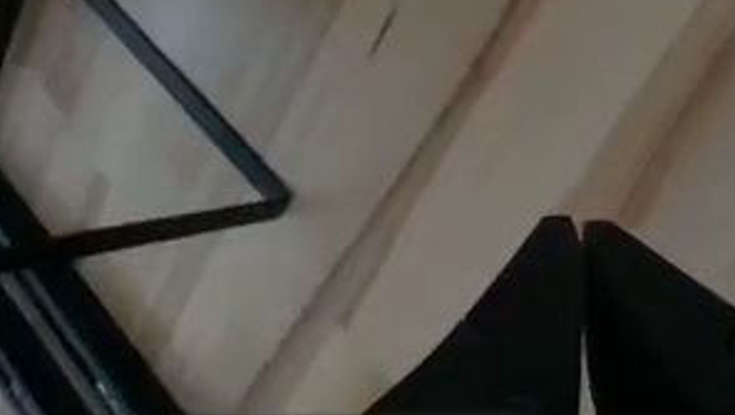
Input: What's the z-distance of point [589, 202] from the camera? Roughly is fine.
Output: approx. 244 millimetres
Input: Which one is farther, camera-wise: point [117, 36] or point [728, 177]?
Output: point [117, 36]
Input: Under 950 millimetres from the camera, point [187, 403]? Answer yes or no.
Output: yes
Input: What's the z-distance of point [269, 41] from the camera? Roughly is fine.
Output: approx. 320 millimetres
